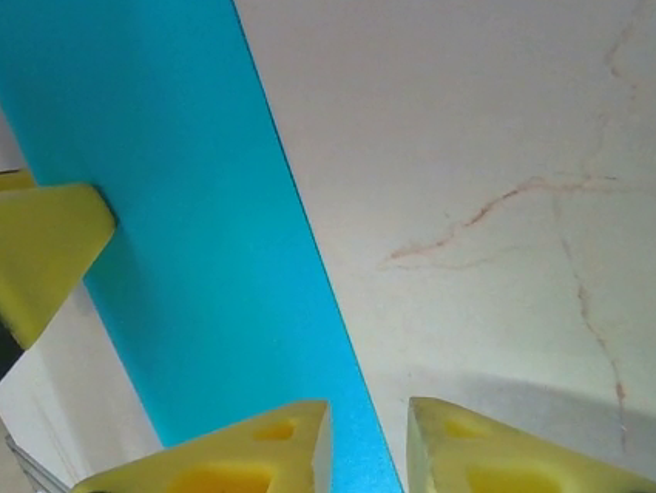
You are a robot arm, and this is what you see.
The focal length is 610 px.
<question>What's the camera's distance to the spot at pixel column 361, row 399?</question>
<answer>14.3 centimetres</answer>
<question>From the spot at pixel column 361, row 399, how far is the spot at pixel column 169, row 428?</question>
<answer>9.3 centimetres</answer>
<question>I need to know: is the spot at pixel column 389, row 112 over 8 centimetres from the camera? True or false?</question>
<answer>True</answer>
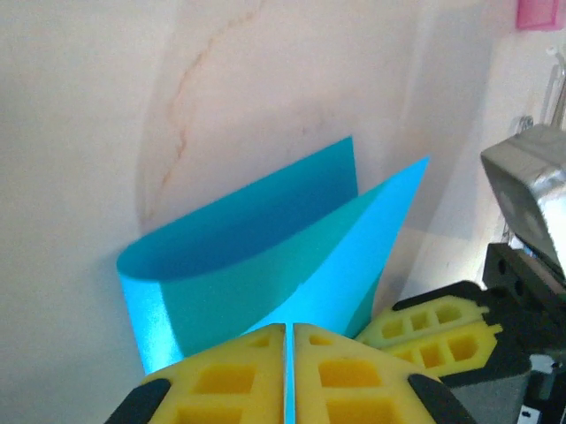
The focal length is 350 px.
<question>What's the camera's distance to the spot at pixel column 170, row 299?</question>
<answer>8.8 centimetres</answer>
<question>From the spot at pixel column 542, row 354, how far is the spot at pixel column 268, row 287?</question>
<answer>9.4 centimetres</answer>
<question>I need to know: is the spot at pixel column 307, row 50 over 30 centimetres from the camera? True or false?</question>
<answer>False</answer>
